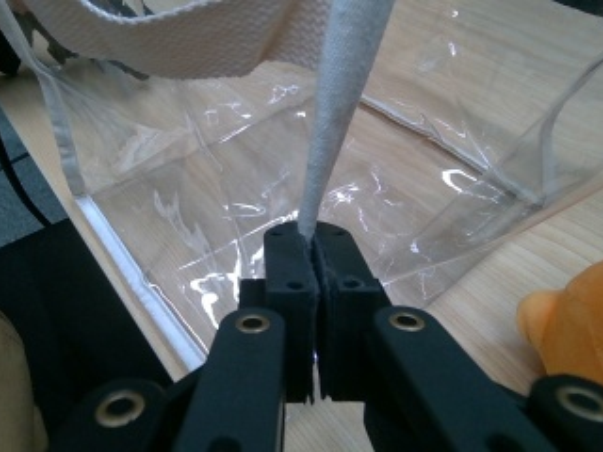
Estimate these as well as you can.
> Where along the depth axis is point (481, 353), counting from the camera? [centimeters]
22
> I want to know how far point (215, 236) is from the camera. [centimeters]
26
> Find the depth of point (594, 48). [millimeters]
449
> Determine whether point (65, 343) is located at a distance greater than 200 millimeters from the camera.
yep
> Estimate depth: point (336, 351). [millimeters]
79
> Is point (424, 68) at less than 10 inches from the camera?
nope
